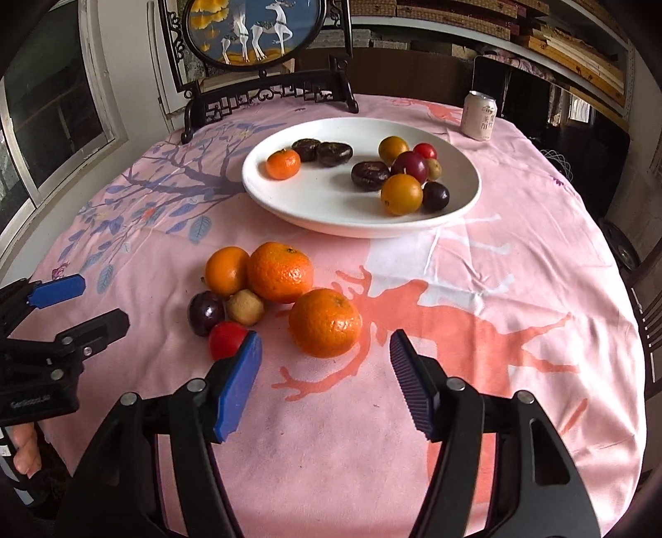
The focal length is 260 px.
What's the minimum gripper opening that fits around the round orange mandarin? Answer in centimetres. Close to 4.0 cm.
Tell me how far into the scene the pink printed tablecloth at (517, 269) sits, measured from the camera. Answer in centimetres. I'd say 17.9 cm.
